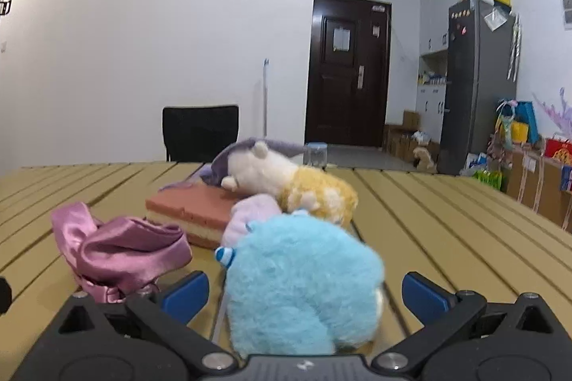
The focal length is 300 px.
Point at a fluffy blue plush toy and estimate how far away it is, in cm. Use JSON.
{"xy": [304, 286], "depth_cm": 12.4}
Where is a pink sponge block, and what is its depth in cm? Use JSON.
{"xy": [200, 208], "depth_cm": 25.1}
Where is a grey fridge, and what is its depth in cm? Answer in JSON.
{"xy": [477, 50], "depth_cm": 199.1}
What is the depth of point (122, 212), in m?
0.320
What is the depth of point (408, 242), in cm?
28.9
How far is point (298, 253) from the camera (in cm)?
12.7
